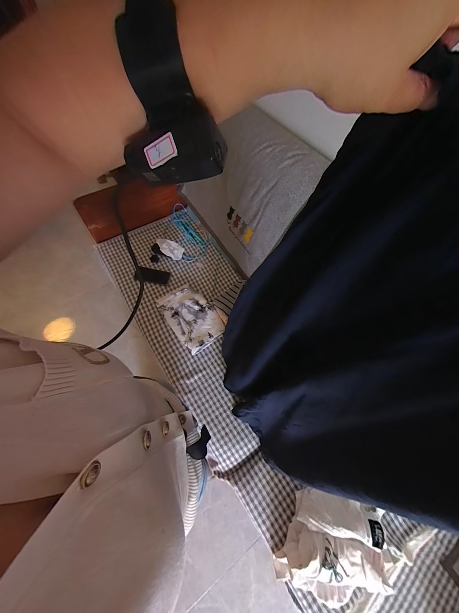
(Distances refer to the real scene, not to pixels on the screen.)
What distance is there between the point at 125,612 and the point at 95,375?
0.160 metres

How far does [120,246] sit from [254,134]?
2.690 ft

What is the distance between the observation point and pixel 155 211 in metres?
1.287

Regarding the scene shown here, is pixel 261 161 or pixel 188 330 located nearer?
pixel 261 161

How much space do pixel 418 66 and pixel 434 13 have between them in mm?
32

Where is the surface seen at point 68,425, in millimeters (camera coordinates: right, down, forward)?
(-125, 92, 182)

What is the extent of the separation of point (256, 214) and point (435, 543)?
1307 millimetres

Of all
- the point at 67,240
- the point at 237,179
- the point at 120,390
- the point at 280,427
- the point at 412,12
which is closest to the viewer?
the point at 412,12

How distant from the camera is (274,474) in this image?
82.0 cm

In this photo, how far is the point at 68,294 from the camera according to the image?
157.3cm

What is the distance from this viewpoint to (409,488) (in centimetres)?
24.6

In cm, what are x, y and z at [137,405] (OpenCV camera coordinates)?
(-10.1, 10.8, 25.4)

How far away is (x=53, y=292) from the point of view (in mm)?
1597

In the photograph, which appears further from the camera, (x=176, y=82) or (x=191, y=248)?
(x=191, y=248)

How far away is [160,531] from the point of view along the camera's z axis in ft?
0.644

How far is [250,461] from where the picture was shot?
2.782 feet

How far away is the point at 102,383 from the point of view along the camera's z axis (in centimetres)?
22.3

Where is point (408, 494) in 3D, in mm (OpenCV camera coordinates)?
(189, 198, 246)

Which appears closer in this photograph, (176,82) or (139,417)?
(176,82)

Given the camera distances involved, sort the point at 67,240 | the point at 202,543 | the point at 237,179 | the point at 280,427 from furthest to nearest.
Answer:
the point at 67,240 → the point at 202,543 → the point at 237,179 → the point at 280,427

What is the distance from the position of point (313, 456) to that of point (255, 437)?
0.475 m

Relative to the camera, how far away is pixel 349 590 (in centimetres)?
69.1

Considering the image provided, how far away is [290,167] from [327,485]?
847 mm
